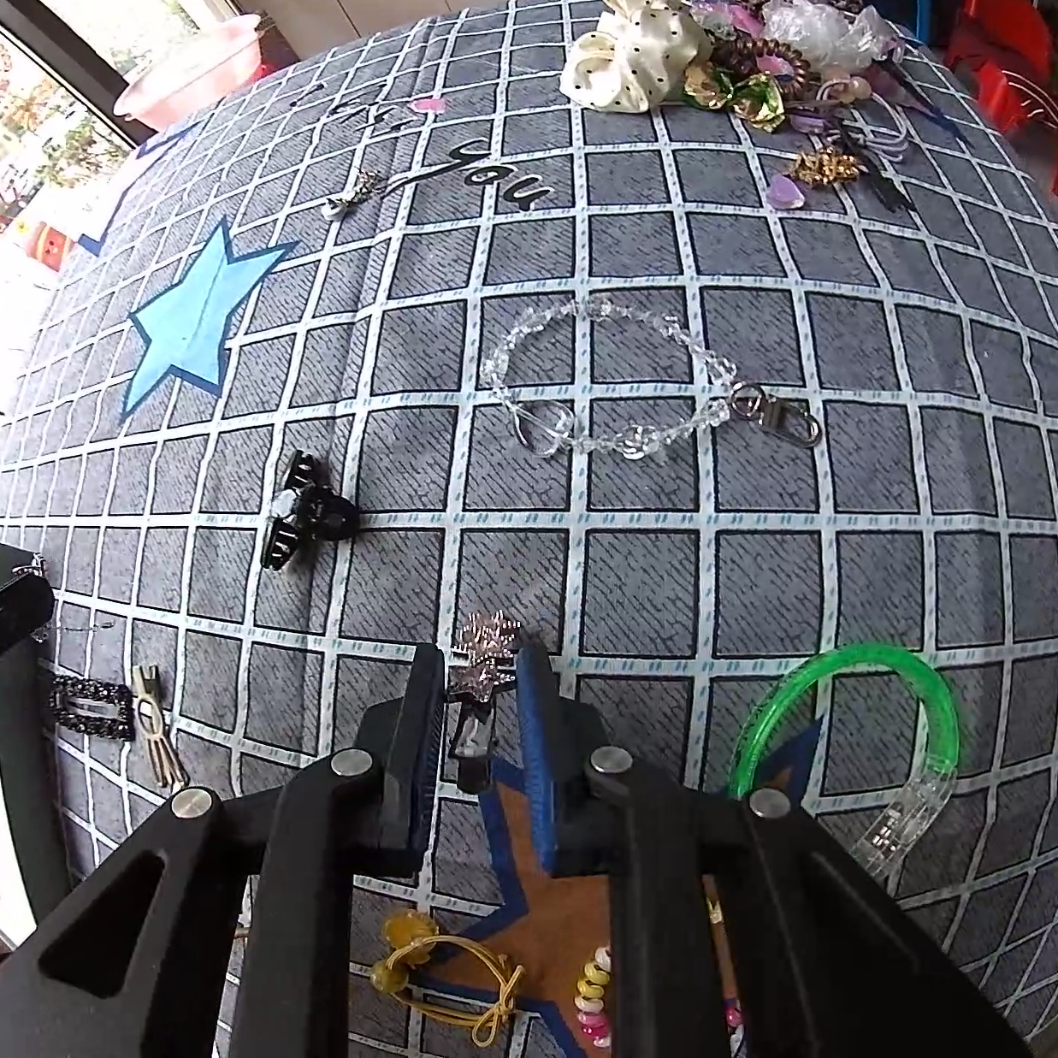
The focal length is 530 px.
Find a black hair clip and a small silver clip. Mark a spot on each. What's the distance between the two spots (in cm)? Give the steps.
Black hair clip: pixel (307, 511), depth ≈ 17.0 cm
Small silver clip: pixel (791, 422), depth ≈ 14.4 cm
Gap across the image ≈ 15.9 cm
Depth gap = 17.0 - 14.4 = 2.6 cm
Distance = √(gap across the image² + depth gap²) = √(15.9² + 2.6²) = 16.1 cm
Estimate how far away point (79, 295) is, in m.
0.306
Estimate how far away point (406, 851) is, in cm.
6.1
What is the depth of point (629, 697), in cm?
14.3
